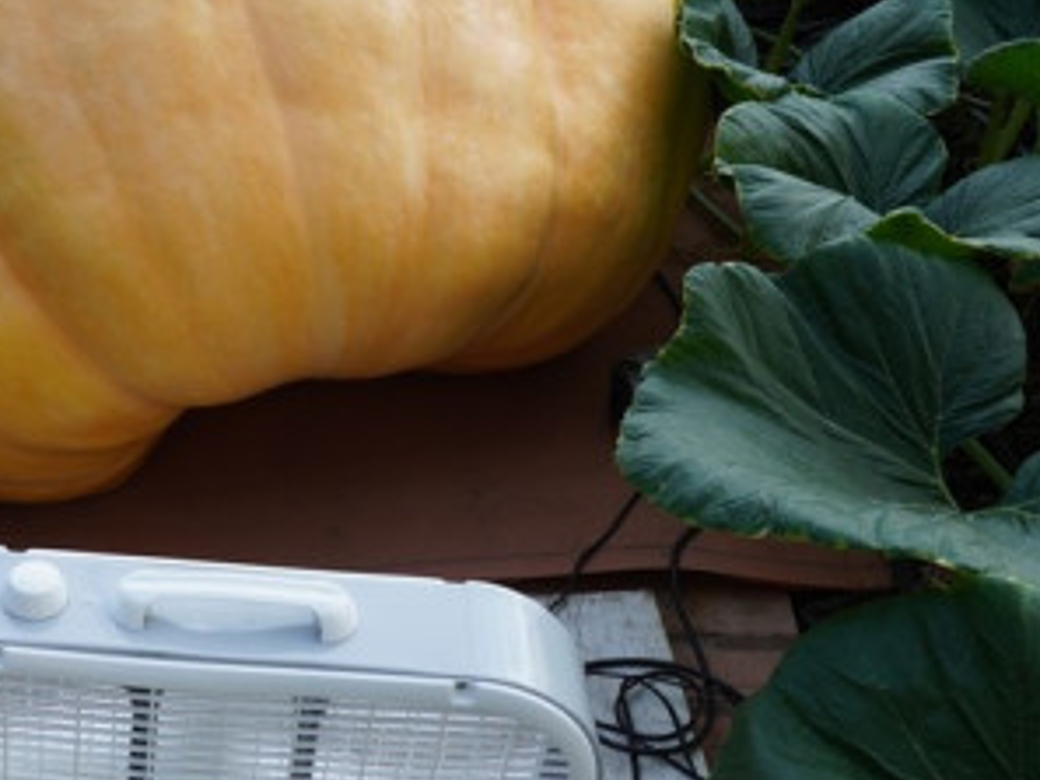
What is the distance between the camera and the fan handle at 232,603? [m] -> 1.646 meters.
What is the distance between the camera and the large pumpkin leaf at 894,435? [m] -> 2.009 meters.
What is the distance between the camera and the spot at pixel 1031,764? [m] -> 1.771 meters.
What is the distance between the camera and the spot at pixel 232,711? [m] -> 1.673 meters.
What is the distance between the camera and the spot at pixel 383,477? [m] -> 2.581 meters.
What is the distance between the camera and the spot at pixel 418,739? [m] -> 1.681 meters.
